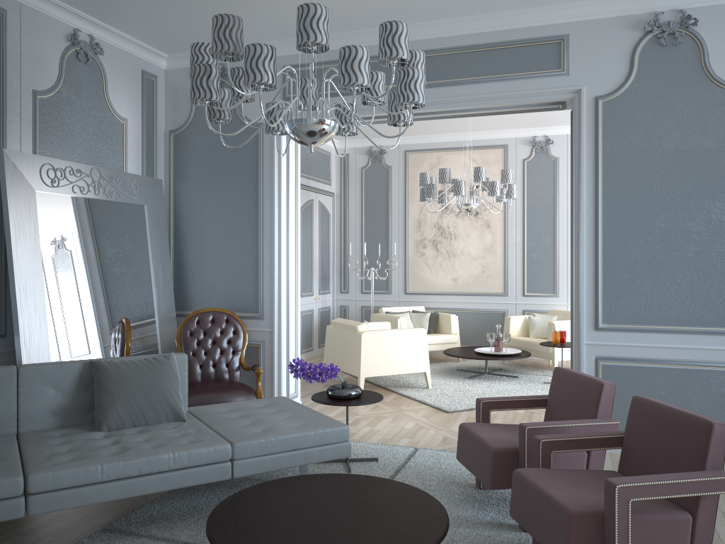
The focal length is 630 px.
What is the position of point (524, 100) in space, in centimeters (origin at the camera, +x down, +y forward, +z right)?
(-102, 402, 104)

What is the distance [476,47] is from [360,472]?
8.98ft

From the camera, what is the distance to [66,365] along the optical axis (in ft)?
9.98

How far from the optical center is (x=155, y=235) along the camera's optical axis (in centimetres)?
463

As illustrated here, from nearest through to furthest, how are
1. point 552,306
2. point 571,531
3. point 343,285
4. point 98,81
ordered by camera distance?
point 571,531
point 98,81
point 552,306
point 343,285

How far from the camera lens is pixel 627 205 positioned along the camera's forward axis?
150 inches

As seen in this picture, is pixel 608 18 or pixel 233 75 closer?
pixel 233 75

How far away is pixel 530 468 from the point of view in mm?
2440

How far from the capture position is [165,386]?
3.12 meters

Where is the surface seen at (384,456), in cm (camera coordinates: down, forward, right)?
(116, 372, 13)

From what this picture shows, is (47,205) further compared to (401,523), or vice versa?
(47,205)

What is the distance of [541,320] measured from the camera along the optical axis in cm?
691

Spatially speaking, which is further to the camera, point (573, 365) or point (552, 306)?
point (552, 306)

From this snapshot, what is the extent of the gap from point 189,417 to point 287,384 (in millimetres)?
1481

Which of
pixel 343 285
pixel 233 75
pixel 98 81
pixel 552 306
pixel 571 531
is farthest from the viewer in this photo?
pixel 343 285

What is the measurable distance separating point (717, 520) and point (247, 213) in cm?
342

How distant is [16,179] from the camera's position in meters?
3.52

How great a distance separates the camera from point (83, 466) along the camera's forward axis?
2453 millimetres

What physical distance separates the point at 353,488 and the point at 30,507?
4.02ft

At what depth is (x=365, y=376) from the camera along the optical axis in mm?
5421

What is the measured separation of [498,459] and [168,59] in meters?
3.83

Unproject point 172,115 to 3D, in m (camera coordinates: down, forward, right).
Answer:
(-1.13, 4.87, -1.48)

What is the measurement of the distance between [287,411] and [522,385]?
315cm
